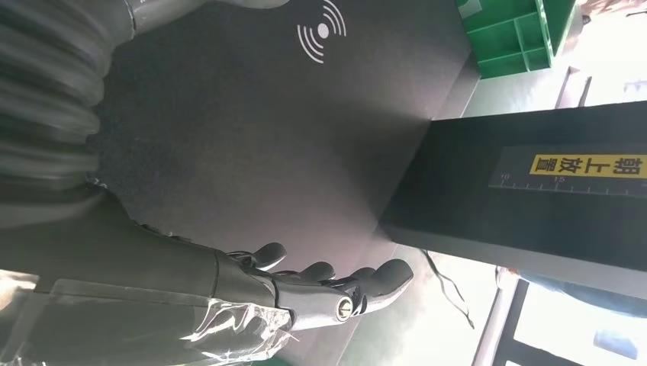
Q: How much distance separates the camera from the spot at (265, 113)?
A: Maybe 0.224 m.
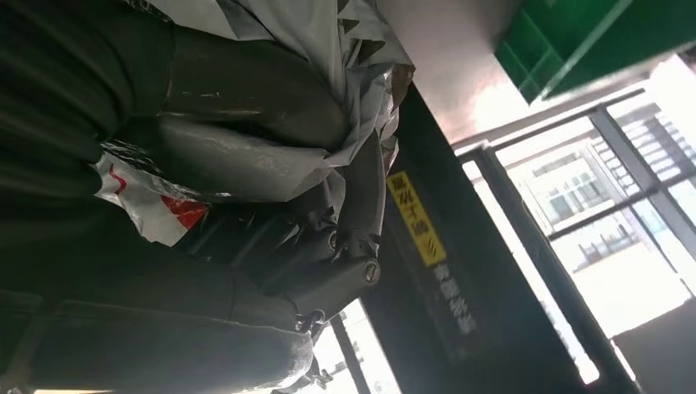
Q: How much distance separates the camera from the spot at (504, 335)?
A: Maybe 0.232 m.
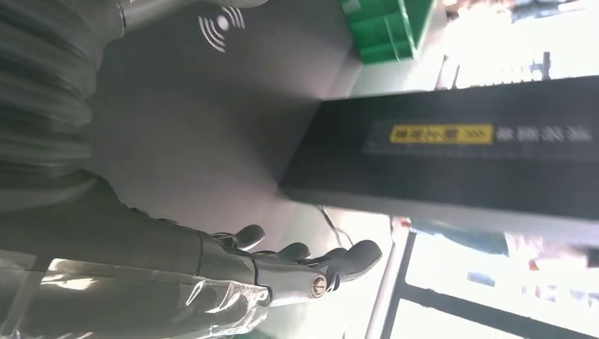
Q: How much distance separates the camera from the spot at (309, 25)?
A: Maybe 0.371 m.
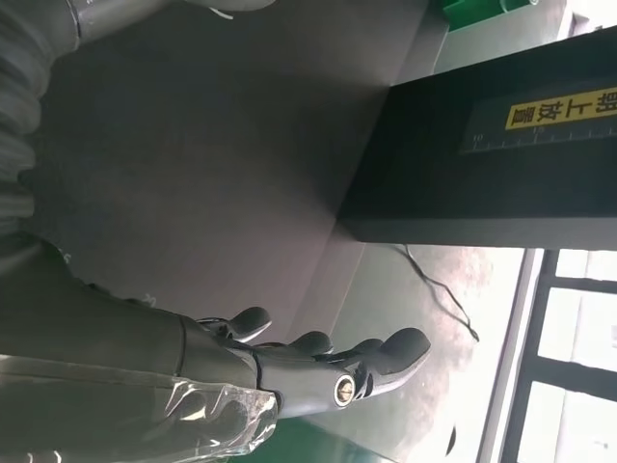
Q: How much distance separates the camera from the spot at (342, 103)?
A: Maybe 0.315 m.
